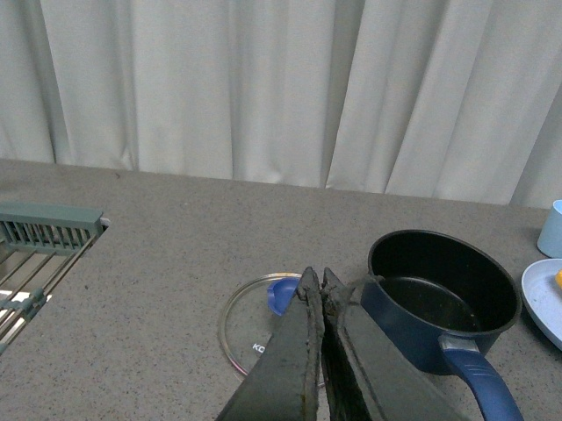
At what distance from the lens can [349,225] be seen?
629mm

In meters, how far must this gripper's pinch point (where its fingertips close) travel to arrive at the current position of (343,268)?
0.443

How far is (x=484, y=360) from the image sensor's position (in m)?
0.320

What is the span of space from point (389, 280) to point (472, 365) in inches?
7.89

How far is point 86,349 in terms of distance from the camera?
0.391m

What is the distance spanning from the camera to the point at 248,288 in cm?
47.7

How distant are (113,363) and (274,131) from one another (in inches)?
18.81

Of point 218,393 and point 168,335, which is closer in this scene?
point 218,393

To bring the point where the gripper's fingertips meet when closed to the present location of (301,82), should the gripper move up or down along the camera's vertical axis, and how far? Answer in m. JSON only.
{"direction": "up", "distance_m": 0.256}

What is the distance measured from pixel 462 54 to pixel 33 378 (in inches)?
28.80

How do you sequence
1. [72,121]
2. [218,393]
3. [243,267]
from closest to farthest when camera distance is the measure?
[218,393] → [243,267] → [72,121]

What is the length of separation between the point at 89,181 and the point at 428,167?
678mm

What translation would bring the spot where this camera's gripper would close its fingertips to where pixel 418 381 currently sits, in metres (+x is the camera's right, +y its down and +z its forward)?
(0.014, 0.011, -0.040)

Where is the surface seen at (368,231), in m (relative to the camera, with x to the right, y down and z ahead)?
(0.156, 0.026, 0.619)

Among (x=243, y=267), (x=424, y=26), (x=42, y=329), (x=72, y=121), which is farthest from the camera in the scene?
(x=72, y=121)

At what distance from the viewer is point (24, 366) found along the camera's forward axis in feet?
1.215

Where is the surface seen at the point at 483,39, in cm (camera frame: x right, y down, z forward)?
(33.5, -29.3, 57.3)

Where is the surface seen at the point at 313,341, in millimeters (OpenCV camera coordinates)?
(7, 25, 71)

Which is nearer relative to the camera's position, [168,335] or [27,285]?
[168,335]

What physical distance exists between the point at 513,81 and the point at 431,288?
394 millimetres

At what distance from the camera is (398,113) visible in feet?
2.134

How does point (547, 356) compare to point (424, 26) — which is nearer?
point (547, 356)

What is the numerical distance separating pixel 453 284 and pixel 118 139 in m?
0.674

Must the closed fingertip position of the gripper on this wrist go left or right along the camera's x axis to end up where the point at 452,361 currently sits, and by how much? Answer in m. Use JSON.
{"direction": "right", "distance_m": 0.150}

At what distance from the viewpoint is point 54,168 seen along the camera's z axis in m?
0.740

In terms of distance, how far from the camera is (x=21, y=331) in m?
0.440

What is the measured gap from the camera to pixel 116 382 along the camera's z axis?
1.180 feet
